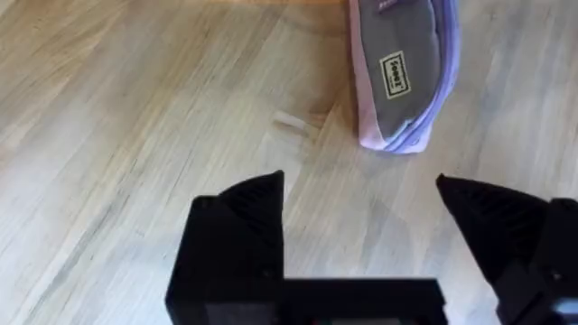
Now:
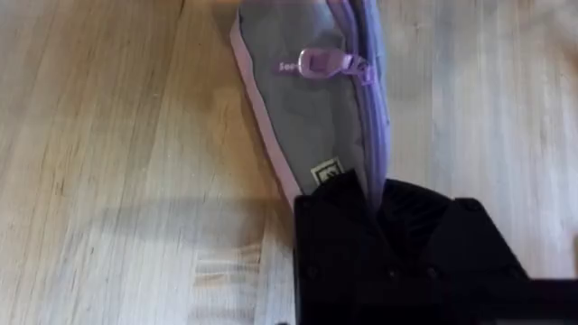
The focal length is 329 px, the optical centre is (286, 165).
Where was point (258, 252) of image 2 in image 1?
[322, 121]
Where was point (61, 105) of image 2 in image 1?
out of view
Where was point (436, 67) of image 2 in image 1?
[500, 47]
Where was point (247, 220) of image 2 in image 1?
[321, 98]
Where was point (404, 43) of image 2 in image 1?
[478, 23]
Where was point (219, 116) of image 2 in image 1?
[324, 25]
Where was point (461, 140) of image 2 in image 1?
[505, 104]
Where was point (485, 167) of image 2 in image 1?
[520, 131]
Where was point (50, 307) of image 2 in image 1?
[176, 100]
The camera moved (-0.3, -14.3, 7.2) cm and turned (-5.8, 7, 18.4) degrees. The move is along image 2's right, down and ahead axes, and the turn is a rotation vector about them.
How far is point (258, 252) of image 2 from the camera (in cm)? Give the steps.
Match in image 1: (322, 121)
Lens distortion: small
With the camera's turn undone = (322, 121) rotated by (5.8, -7, -18.4) degrees = (261, 84)
Parallax in y = 84 − 252 = -168 px
Pixels from centre = 84 − 165 = -81 px
Depth = (focal length × move down − pixels from centre × move ahead) / parallax = (329 × (-14.3) − (-81) × 7.2) / (-168) = (-4704.7 − (-583.2)) / (-168) = -4121.5 / (-168) = 24.5 cm
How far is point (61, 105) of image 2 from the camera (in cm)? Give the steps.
Match in image 1: out of view, so can't triangulate
Estimated depth ≈ 24.5 cm
